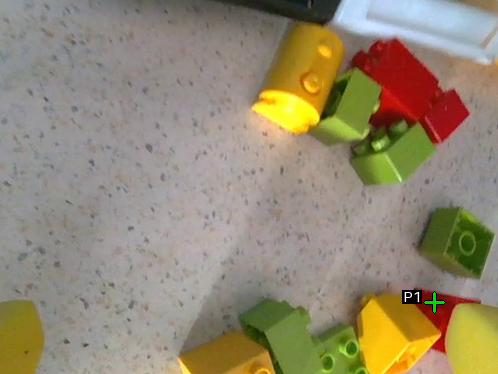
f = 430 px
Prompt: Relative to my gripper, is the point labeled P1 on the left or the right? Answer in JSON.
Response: {"value": "right"}

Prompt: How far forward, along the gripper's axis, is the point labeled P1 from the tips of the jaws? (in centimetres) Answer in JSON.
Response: {"value_cm": 11.8}

